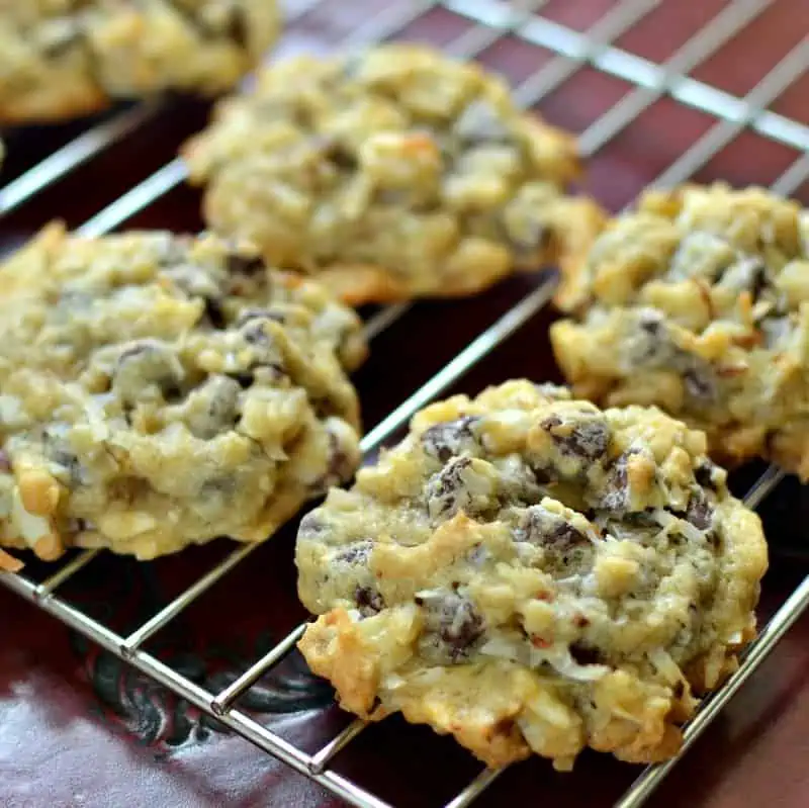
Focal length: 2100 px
Checking: how far is the baked cookie dough at (535, 575) from my camera right now? [cm]
=> 28.7 cm.
distance camera the chocolate chip at (578, 436)
[cm]
=> 30.4 cm.
Tell me whether point (34, 182) is closer to the camera than point (589, 680). Reply YES or NO.
=> NO.
How far would I have to move to get from point (438, 281) to the chocolate chip at (578, 436) in a straight line? [cm]
=> 6.8 cm.
